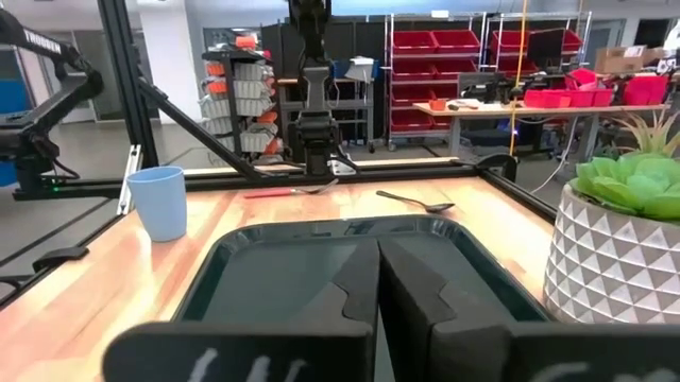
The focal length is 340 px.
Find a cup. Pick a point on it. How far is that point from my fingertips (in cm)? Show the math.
Where the fingertips would meet: pixel (375, 250), depth ≈ 10.9 cm
Cup: pixel (156, 181), depth ≈ 47.3 cm
Forward = object depth − fingertip depth = 47.3 − 10.9 = 36.4 cm
Right of the fingertips ≈ -26.7 cm
Down from the fingertips ≈ -3.3 cm
Total distance = √(forward² + right² + down²) = √(36.4² + (-26.7)² + (-3.3)²) = 45.3 cm
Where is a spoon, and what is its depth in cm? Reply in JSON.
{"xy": [442, 207], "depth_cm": 58.0}
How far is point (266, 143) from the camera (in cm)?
302.7
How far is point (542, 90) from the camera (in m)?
2.404
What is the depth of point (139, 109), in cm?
67.5
